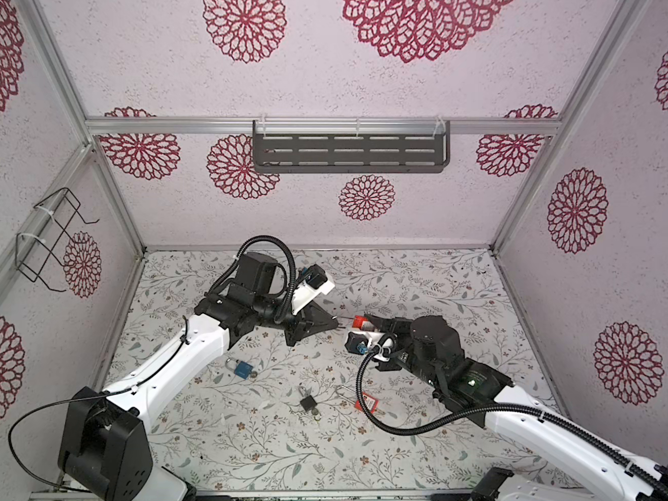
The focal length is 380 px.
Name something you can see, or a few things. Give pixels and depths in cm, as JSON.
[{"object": "black padlock", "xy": [308, 402], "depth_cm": 90.7}, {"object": "blue padlock", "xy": [243, 370], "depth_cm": 95.7}]
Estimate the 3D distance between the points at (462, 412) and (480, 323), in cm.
58.0
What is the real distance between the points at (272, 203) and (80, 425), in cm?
84.0
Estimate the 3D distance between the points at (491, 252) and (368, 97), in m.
0.68
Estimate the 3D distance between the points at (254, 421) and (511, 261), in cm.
96.0
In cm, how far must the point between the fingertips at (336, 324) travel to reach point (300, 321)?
10.9
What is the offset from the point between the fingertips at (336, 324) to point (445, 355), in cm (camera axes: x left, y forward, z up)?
-14.6, -17.7, -2.8
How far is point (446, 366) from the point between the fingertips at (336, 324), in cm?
23.1
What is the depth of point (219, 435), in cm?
85.9
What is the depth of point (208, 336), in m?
0.54
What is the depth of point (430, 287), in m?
1.14
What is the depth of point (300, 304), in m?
0.67
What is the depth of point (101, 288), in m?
1.06
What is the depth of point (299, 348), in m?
1.01
